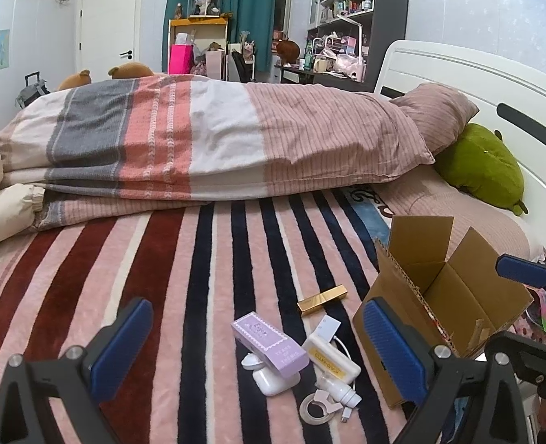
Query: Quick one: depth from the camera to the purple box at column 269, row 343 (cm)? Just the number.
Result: 25.5
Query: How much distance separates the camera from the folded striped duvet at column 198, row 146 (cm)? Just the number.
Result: 51.6
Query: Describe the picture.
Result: A bed with a striped sheet and a folded duvet has an open cardboard box and several small items on it, with dark gripper parts at the photo's edges.
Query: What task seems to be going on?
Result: It looks like the small items on the bed are being packed into the cardboard box.
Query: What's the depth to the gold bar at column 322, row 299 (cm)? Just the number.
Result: 36.6
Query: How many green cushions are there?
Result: There is one green cushion.
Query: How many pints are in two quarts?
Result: There are four pints in two quarts.
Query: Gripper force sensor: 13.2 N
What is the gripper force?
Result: The gripper force is 13.2 N.
